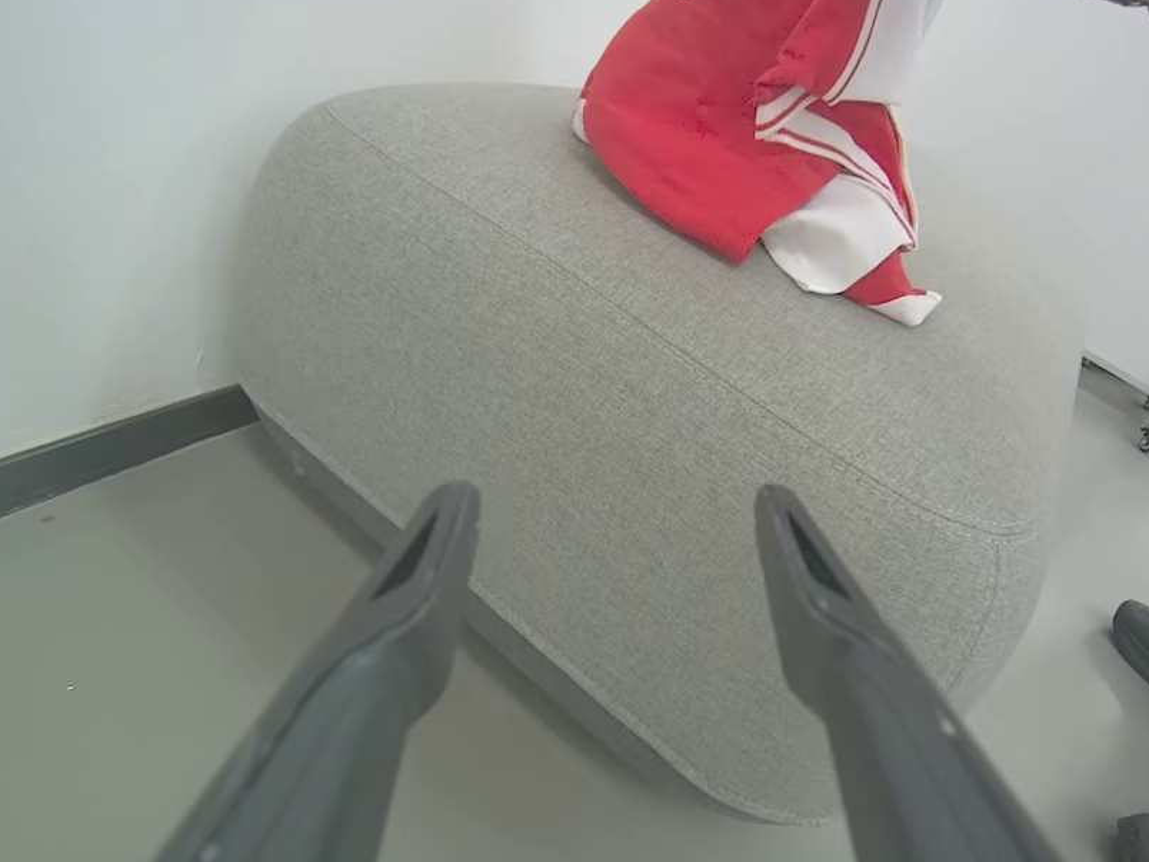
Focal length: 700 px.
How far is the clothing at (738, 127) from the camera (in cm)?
43.5
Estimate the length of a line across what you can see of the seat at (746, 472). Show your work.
Real size ~ 55.6 cm
Endpoints: (234, 365), (1049, 536)
Size in the image = sqrt((1049 - 234)**2 + (536 - 365)**2) = 833 px
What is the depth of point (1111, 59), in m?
1.259
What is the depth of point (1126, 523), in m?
1.156
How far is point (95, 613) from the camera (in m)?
0.485
